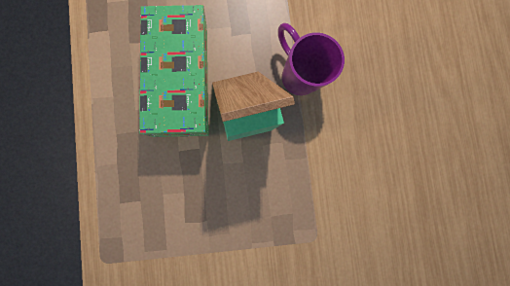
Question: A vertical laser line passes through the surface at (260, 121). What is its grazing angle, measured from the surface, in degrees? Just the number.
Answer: 90

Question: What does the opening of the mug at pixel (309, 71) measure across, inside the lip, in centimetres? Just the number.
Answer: 6.8

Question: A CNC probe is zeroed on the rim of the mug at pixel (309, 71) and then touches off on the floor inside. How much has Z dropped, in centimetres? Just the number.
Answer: 9.6

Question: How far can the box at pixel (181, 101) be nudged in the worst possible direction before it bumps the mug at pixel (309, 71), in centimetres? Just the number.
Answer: 11.1

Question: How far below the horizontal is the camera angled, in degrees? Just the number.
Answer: 85

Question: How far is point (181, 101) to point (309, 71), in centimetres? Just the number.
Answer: 22.4

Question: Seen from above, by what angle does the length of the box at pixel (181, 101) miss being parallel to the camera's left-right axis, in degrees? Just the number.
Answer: 88

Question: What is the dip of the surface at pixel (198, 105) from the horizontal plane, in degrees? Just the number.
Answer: 0

